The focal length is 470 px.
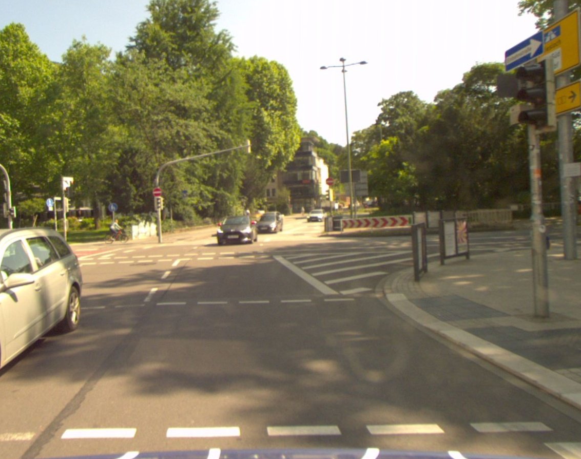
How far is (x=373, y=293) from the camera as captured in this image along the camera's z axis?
9.64 meters

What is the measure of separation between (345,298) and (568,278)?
455 centimetres

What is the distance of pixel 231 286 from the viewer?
1006 cm

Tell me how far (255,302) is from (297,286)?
6.27ft

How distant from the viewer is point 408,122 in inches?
2854

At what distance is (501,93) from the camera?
6.37m

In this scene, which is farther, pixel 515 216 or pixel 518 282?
pixel 515 216

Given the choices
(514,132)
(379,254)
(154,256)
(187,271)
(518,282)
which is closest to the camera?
(514,132)

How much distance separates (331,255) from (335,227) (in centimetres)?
1295

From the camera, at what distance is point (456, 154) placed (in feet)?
121

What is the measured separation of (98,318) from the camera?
7.45 meters

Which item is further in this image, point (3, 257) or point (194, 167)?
point (194, 167)

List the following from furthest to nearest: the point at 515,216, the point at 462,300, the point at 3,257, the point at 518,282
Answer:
the point at 515,216 → the point at 518,282 → the point at 462,300 → the point at 3,257

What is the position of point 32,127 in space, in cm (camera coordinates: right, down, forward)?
(-4086, -1603, 6740)

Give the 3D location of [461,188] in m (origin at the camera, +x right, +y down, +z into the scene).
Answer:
(11.60, -2.94, 35.37)

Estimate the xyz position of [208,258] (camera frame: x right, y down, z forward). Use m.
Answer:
(-3.07, 1.04, 16.60)

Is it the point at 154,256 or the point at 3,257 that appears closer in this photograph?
the point at 3,257

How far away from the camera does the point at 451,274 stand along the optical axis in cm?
1154

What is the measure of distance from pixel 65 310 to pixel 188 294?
335cm

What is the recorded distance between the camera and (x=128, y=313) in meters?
7.72

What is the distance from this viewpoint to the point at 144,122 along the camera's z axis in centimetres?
4355

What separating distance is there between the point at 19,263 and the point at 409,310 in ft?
19.5

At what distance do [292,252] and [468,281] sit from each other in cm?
831
